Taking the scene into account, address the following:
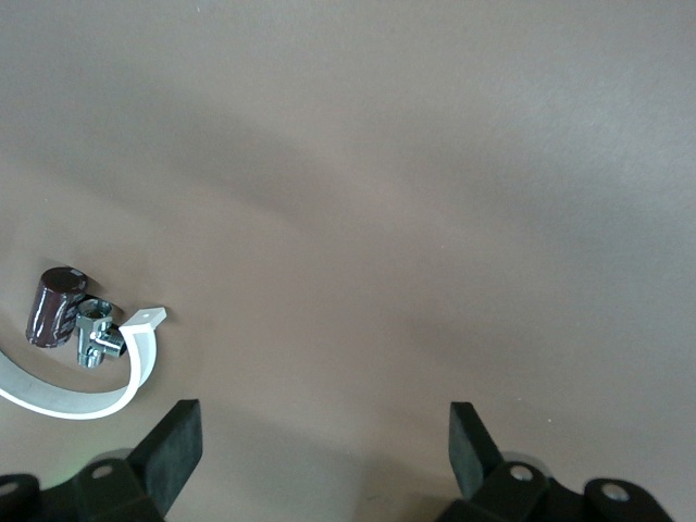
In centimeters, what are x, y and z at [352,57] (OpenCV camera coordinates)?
(0.1, -11.8, 23.8)

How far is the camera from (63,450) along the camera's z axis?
16.39 inches

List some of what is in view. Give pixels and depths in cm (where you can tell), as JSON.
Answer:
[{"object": "white curved ring", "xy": [65, 397]}, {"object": "metal fitting", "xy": [96, 333], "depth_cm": 32.2}, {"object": "dark cylinder", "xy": [54, 307], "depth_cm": 30.6}]

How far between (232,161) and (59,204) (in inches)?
5.28

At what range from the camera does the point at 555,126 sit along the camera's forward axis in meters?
0.246

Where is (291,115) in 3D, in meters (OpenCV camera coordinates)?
(-0.036, -0.091, 0.255)

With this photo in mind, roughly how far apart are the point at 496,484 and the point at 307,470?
34.0 centimetres

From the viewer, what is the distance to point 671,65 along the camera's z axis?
22.7 cm

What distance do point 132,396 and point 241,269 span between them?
147 millimetres

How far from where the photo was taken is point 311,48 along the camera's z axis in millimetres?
238

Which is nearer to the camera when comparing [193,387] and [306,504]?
[193,387]

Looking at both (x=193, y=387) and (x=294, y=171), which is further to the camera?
(x=193, y=387)

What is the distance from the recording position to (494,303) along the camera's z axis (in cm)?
30.2

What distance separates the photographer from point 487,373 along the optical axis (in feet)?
1.084

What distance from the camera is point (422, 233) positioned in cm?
28.2

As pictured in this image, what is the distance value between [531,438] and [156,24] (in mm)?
408

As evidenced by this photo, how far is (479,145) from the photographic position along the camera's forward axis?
25.4 centimetres

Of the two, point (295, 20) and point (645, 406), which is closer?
point (295, 20)
